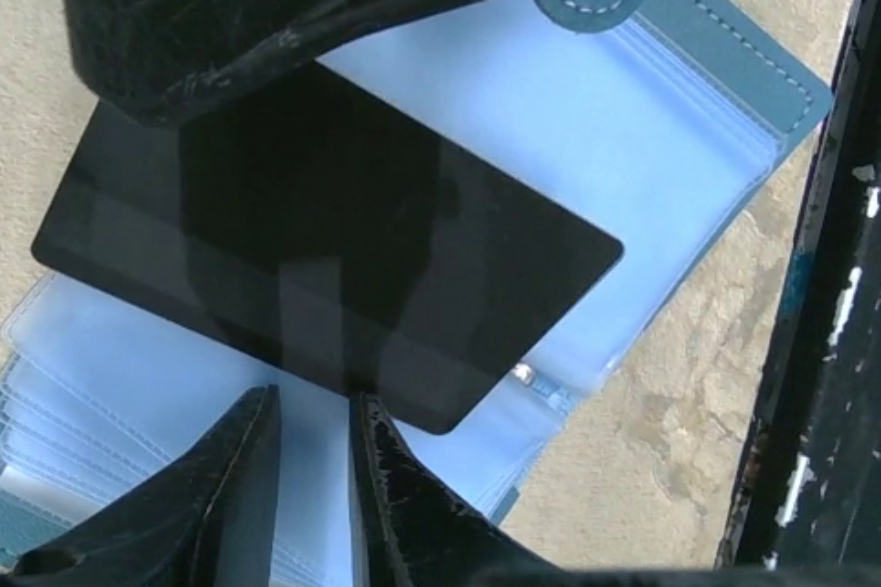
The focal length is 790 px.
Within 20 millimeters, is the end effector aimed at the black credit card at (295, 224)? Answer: no
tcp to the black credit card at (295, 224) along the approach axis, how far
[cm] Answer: approximately 1.8 centimeters
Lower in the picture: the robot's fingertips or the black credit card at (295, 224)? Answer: the robot's fingertips
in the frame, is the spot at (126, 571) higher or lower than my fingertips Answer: lower
